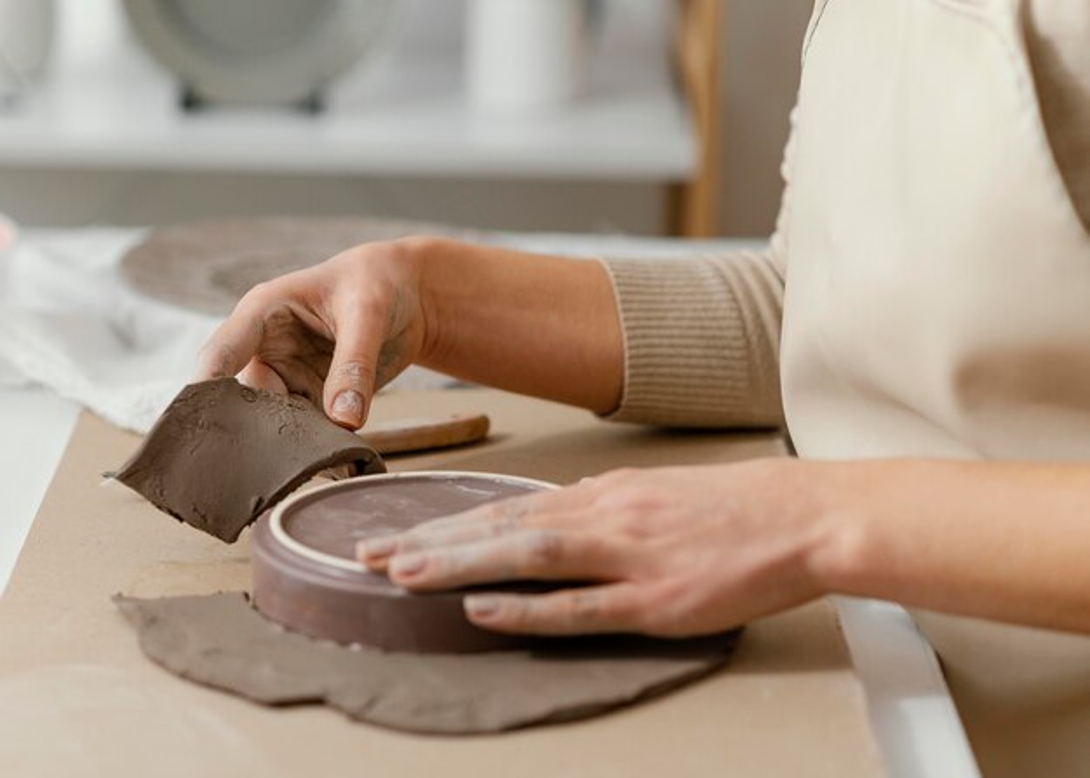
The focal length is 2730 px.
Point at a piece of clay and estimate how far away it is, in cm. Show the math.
Pixel: (413, 677)
Edges: (141, 646), (711, 672)
Apparent size = √((711 - 141)² + (672 - 646)²) = 571 px
True size ≈ 21.4 cm
Distance = focal length · true size / apparent size = 2730 · 21.4 / 571 = 102.3 cm
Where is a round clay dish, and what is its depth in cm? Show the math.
Pixel: (356, 594)
Edges: (255, 573), (554, 587)
Apparent size = √((554 - 255)² + (587 - 573)²) = 299 px
True size ≈ 11.6 cm
Distance = focal length · true size / apparent size = 2730 · 11.6 / 299 = 105.9 cm
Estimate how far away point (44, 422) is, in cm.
138.9
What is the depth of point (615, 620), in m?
1.018
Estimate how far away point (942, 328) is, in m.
1.090
